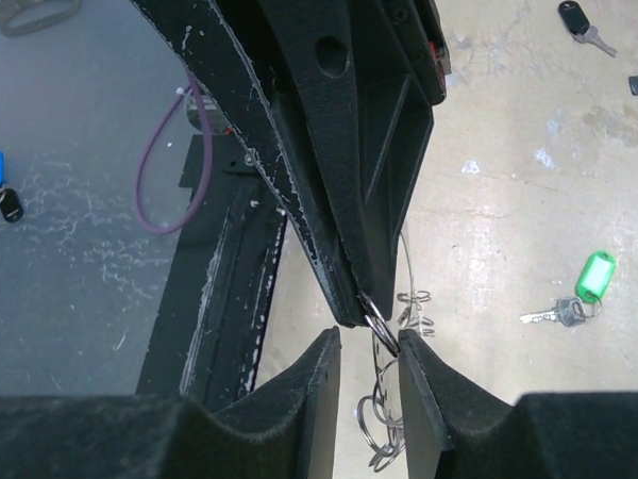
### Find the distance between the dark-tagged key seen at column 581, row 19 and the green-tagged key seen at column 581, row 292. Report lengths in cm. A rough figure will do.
30 cm

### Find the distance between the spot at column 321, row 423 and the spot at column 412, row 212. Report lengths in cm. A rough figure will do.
37 cm

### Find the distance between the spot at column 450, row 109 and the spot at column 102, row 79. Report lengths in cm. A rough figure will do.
44 cm

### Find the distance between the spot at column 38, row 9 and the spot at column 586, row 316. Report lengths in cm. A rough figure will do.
81 cm

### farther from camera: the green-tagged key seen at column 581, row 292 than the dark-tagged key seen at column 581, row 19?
no

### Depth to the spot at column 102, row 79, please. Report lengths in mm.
623 mm

